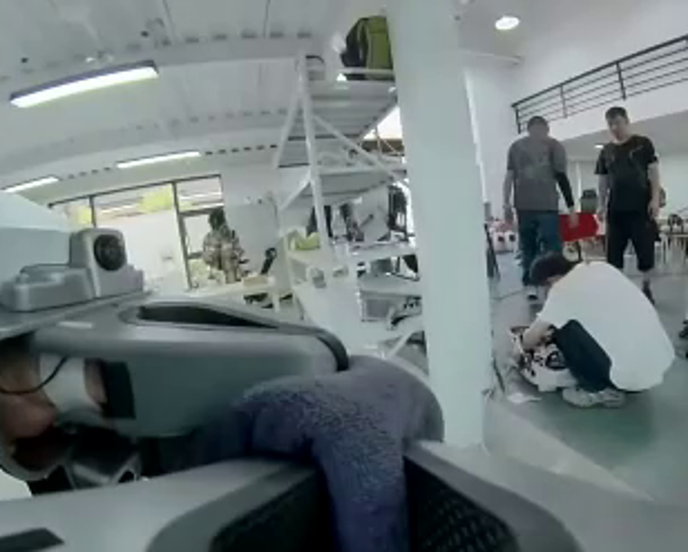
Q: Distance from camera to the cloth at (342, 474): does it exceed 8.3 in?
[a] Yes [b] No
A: [b]
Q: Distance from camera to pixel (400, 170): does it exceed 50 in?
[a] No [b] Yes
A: [b]
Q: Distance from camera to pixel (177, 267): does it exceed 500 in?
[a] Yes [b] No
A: [b]
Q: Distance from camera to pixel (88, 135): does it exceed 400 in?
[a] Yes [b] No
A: [b]
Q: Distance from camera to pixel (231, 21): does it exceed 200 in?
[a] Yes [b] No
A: [b]
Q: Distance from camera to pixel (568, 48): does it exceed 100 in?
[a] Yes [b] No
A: [a]
